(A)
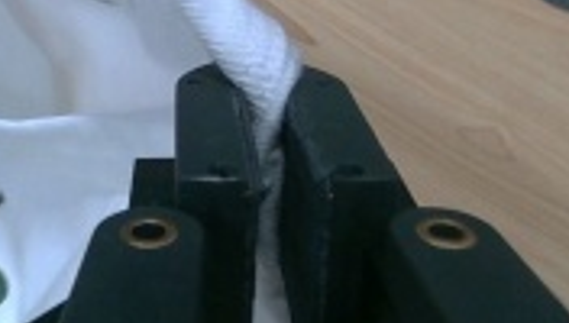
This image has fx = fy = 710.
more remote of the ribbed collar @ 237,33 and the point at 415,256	the ribbed collar @ 237,33
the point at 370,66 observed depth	276 millimeters
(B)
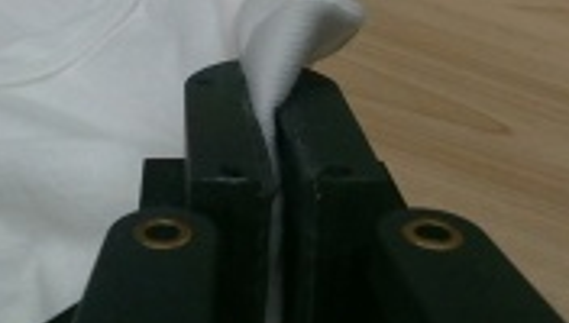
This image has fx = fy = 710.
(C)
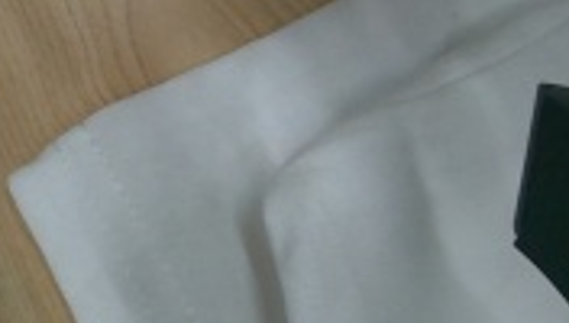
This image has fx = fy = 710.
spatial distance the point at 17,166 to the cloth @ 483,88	98 millimeters
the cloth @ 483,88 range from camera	154 millimeters
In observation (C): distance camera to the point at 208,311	134 millimeters
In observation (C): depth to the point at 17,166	140 millimeters
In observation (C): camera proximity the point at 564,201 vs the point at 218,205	the point at 564,201
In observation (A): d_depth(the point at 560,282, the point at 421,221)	169 millimeters
